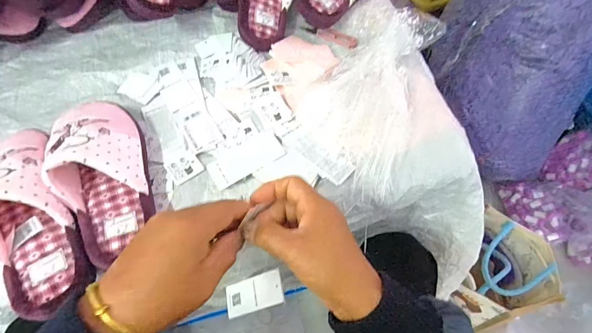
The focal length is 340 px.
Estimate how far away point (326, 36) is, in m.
0.555
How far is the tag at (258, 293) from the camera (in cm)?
47.5
